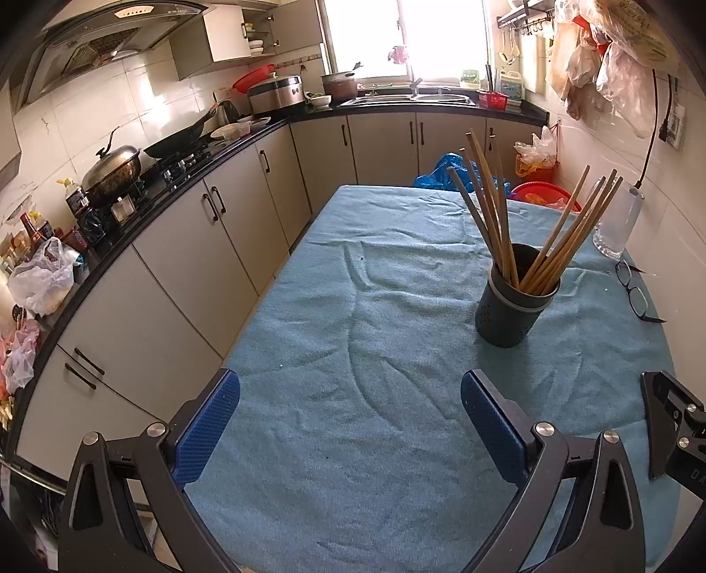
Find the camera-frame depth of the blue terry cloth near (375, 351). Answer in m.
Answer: The depth is 0.311 m.
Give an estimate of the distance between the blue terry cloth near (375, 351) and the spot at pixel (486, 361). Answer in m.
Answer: ~0.132 m
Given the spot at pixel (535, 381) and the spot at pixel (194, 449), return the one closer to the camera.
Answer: The spot at pixel (194, 449) is nearer.
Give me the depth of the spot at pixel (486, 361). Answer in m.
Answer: Looks like 0.281 m.
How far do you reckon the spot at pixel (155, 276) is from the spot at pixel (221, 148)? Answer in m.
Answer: Looks like 0.674 m.
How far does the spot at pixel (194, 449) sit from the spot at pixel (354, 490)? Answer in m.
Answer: I'd say 0.200 m.
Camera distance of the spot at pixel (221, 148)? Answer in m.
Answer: Looks like 1.012 m.
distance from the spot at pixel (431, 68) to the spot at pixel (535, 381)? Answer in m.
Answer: Around 1.948 m, point to point.
